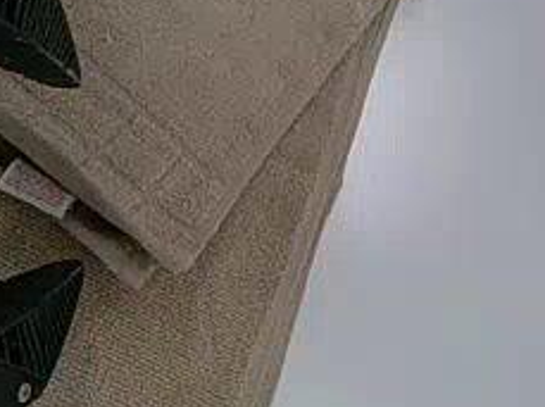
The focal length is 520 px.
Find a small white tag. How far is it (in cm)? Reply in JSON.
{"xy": [36, 186], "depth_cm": 20.1}
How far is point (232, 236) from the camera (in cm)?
25.2
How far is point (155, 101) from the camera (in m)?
0.245
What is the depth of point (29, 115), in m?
0.210
